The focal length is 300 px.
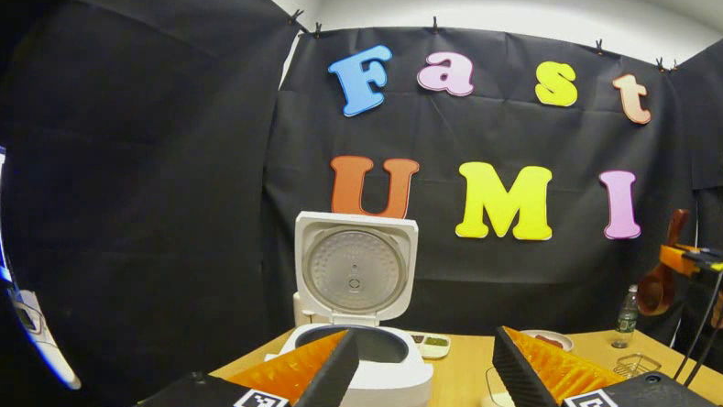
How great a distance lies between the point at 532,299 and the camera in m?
0.845

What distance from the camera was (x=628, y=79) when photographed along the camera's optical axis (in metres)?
0.793

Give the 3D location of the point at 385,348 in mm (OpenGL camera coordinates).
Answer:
(29, -308, -489)

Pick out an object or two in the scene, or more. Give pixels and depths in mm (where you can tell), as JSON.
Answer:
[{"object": "wire chopstick holder", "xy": [632, 366]}, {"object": "plate", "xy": [546, 340]}, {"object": "small divided dish", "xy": [432, 344], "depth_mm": 727}, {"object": "brown wooden spoon", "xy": [659, 285], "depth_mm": 255}, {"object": "plastic bottle", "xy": [628, 311], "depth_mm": 503}, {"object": "white rice cooker", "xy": [370, 398], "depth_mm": 278}]

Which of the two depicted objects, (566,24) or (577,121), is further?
(566,24)

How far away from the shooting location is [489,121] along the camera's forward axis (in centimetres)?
98.0

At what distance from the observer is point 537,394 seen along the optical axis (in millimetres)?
68

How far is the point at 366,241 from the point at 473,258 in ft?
1.821

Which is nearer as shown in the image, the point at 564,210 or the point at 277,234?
the point at 564,210

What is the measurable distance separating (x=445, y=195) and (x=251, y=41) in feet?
3.284

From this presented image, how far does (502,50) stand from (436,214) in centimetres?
83.7

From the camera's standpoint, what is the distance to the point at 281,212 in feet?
3.549

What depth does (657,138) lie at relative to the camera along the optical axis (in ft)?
2.384

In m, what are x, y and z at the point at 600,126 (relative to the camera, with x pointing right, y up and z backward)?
(0.918, 0.368, -0.832)

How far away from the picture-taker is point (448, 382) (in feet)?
1.694

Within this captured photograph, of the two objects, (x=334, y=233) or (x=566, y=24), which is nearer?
(x=334, y=233)

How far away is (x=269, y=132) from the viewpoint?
111.5 cm

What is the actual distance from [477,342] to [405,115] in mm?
933
